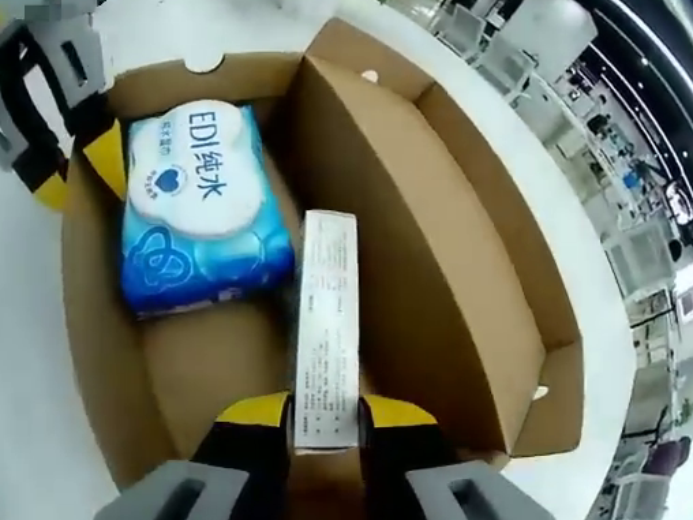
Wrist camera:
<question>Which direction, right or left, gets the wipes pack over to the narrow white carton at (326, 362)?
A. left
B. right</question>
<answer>B</answer>
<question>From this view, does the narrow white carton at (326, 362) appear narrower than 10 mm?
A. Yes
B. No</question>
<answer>B</answer>
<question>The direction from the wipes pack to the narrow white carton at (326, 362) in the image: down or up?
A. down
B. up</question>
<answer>A</answer>
